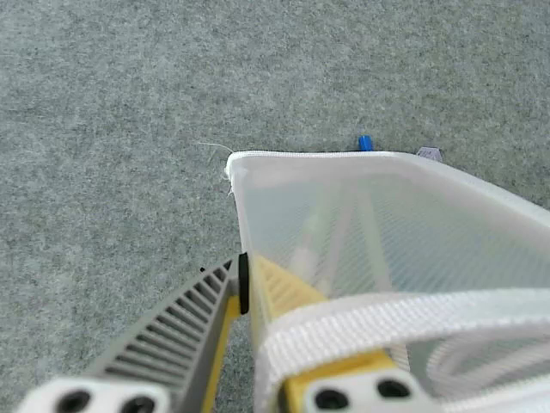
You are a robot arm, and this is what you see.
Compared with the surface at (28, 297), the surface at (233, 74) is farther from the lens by 6.3 centimetres.
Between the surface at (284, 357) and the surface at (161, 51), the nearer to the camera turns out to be the surface at (284, 357).
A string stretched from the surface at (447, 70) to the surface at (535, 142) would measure 10.6 centimetres.
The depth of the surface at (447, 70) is 36.1 centimetres.
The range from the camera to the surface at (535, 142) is 36.3 centimetres.
